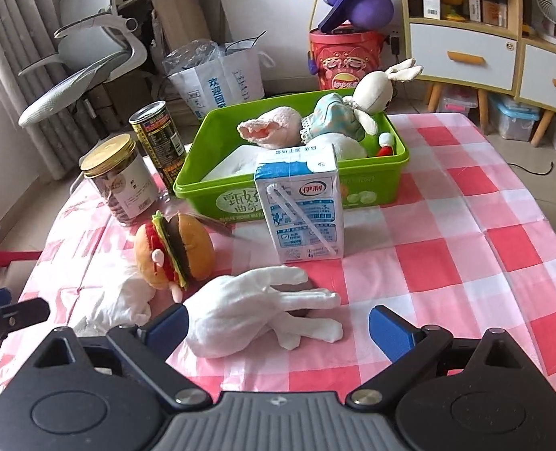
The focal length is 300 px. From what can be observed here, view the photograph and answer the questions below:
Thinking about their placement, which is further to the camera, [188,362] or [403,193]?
[403,193]

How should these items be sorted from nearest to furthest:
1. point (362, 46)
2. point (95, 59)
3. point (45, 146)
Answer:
point (362, 46) < point (95, 59) < point (45, 146)

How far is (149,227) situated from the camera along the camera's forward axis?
253 mm

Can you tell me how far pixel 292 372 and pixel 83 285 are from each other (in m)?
0.298

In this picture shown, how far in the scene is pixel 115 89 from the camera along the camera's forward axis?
141.7 cm

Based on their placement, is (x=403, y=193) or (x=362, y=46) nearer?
(x=403, y=193)

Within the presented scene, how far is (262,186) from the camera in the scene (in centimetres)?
22.5

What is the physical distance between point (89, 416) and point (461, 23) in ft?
3.448

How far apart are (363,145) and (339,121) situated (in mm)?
49

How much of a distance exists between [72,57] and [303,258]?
1.462m

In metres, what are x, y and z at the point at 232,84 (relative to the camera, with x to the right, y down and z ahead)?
(-0.170, -0.537, 1.040)

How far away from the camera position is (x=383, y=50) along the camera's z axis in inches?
37.54

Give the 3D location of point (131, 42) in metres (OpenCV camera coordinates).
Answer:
(-0.573, -0.729, 0.913)

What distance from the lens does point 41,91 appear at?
1.055m

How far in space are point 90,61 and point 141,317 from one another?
4.258ft

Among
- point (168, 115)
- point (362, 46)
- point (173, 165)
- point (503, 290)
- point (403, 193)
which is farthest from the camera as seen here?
point (362, 46)

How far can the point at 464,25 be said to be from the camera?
61.5 centimetres

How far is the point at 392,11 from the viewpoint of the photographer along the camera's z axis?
0.751 meters

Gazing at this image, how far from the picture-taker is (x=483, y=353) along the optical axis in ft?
0.211

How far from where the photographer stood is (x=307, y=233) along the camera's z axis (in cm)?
26.0

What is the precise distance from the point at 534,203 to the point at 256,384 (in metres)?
0.374

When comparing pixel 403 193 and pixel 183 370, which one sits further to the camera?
pixel 403 193

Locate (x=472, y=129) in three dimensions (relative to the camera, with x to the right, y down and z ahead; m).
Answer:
(0.318, -0.163, 0.399)
